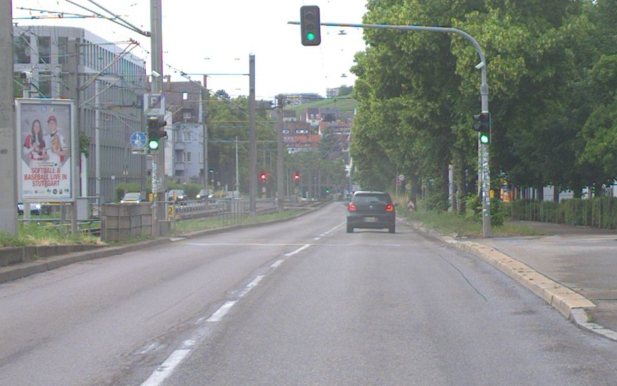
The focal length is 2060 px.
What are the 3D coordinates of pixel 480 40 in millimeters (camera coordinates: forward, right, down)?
(57972, 4849, -4289)

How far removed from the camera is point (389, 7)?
62.8m

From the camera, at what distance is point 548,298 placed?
23149 millimetres

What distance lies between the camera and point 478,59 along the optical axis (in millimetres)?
57860

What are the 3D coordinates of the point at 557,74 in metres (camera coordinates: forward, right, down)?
(58.79, 7.14, -3.38)

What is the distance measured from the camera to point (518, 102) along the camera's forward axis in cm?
6104

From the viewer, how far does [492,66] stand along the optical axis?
2267 inches

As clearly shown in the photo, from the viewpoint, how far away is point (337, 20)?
53.4m

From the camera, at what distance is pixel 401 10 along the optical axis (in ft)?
206

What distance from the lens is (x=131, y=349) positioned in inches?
652

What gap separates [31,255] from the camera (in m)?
29.9

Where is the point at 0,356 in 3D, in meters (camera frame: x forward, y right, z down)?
(15.98, -2.37, 1.25)

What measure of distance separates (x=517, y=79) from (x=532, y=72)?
19.7 inches

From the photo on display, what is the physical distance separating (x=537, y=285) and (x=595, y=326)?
644cm
